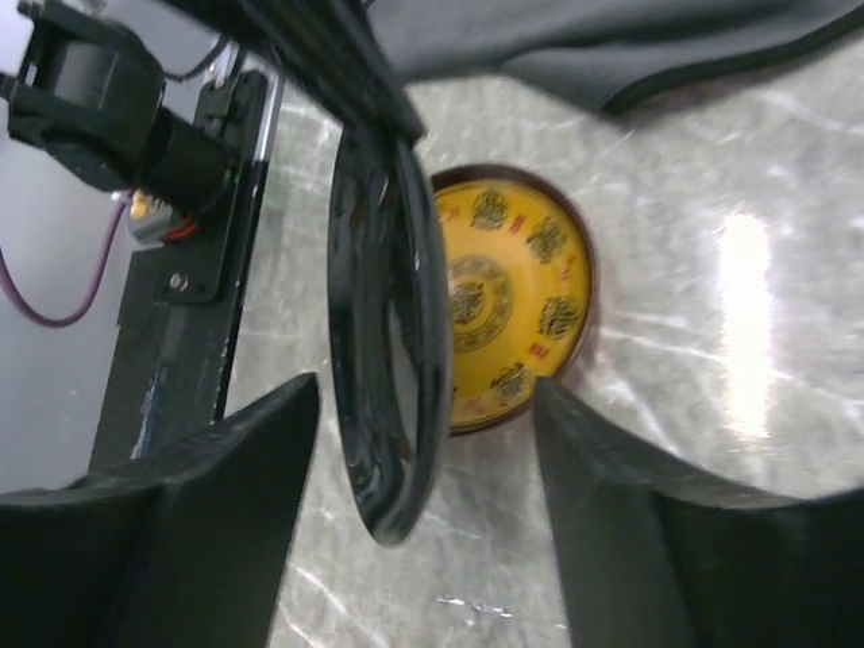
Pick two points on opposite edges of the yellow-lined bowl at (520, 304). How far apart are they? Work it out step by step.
Actual span ~ 12.6 cm
Edges: (509, 167), (526, 401)
Span in the image = sqrt((526 - 509)**2 + (401 - 167)**2) = 235 px
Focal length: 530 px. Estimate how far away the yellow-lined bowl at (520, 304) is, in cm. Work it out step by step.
Distance from the camera = focal length * actual span / span in the image = 530 * 12.6 / 235 = 28.4 cm
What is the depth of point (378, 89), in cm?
12.6
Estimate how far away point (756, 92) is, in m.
0.27
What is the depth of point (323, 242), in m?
0.37
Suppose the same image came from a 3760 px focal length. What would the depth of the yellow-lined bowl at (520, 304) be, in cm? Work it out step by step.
Distance from the camera = focal length * actual span / span in the image = 3760 * 12.6 / 235 = 201.6 cm
